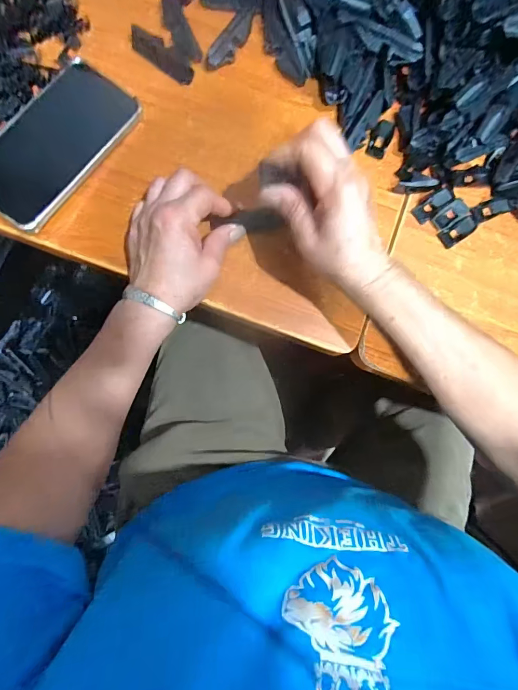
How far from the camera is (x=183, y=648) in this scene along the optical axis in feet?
0.610

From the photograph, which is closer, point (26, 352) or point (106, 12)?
point (106, 12)

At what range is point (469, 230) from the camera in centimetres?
39.1

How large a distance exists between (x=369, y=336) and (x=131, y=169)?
0.286 m

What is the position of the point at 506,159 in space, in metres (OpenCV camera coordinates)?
(0.254, -0.190, 0.390)

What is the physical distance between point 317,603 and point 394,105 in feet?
1.456

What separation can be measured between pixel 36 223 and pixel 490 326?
446 mm

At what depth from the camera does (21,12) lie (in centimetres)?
37.8

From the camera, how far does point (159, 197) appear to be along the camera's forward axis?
0.332 m

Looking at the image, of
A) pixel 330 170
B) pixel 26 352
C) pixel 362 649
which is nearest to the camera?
pixel 362 649

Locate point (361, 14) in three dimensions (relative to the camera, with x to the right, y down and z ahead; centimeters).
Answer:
(9.9, -32.1, 36.8)

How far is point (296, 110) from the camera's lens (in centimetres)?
39.6

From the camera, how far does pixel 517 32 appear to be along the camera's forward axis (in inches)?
13.82

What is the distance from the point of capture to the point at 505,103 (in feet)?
1.223

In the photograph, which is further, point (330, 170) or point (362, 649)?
point (330, 170)

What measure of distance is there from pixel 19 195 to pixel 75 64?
138 millimetres

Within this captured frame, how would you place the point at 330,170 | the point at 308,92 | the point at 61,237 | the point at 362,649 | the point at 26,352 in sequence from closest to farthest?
1. the point at 362,649
2. the point at 330,170
3. the point at 61,237
4. the point at 308,92
5. the point at 26,352

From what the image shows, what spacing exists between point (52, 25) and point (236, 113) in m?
0.207

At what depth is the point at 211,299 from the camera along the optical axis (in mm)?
364

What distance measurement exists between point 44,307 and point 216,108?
0.530 meters

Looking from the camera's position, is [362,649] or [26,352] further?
[26,352]

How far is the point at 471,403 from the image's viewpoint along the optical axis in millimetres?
283

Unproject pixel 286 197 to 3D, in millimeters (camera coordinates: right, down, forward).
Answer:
(22, -115, 296)
